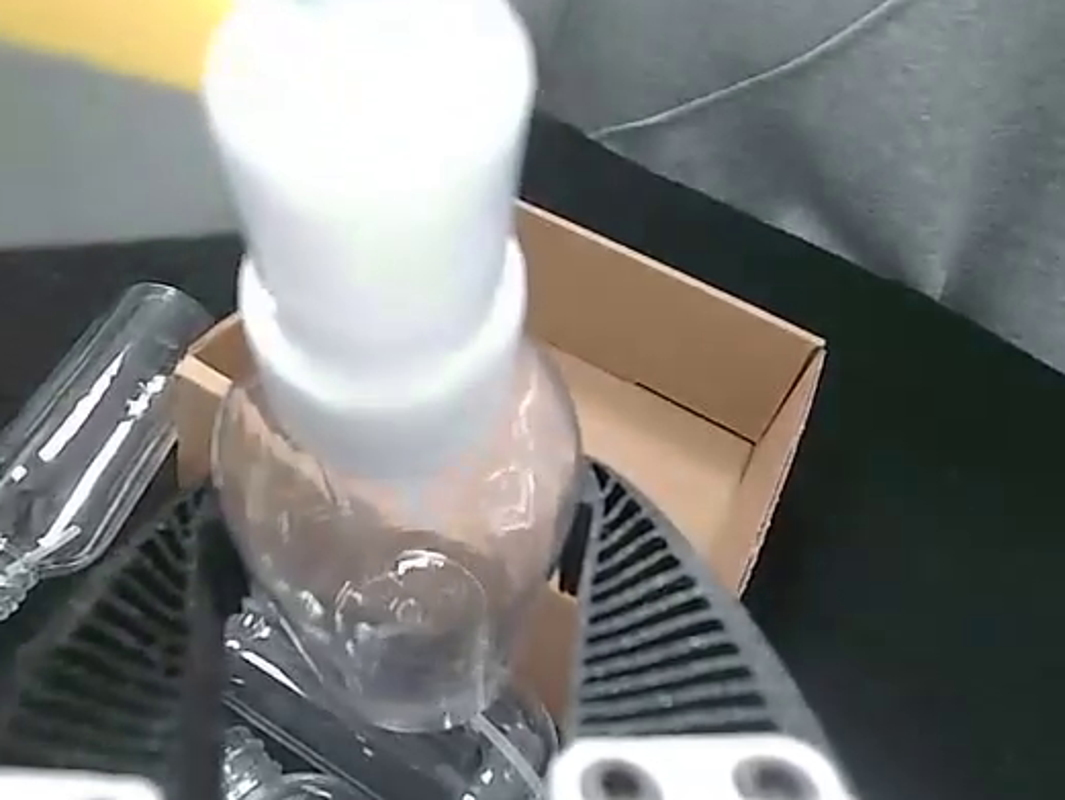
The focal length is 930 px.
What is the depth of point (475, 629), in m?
0.12
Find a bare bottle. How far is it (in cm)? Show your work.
Location: (84, 434)
Edges: (20, 412), (138, 500)
Size in the image = sqrt((138 - 20)^2 + (500 - 412)^2) = 147 px
Physical size: about 4.1 cm
Distance = focal length * physical size / size in the image = 930 * 4.1 / 147 = 25.9 cm
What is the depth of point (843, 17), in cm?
38.8
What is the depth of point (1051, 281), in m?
0.42
